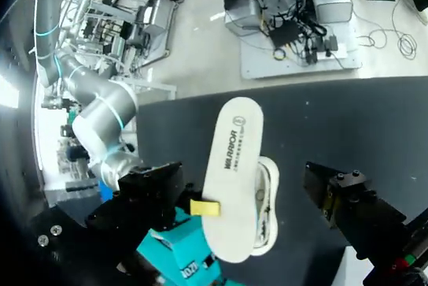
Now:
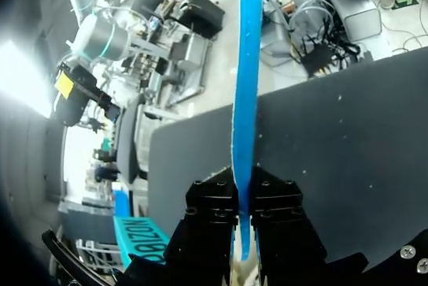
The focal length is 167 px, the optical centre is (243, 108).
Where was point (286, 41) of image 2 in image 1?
[258, 16]
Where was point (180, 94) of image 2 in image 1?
[145, 58]
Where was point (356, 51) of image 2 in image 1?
[323, 33]
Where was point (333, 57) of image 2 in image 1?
[300, 34]
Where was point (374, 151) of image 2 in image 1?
[324, 138]
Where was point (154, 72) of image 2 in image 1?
[117, 37]
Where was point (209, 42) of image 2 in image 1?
[176, 5]
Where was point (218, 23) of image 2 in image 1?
out of view
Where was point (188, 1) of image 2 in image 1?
out of view
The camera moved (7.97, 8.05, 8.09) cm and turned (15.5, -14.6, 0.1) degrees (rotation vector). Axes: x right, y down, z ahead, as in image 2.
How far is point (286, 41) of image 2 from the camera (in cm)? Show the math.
Same point in image 1: (258, 16)
Lens distortion: too large to triangulate
Estimated depth ≈ 86.3 cm
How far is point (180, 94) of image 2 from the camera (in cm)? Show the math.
Same point in image 1: (145, 58)
Lens distortion: too large to triangulate
Estimated depth ≈ 204.9 cm
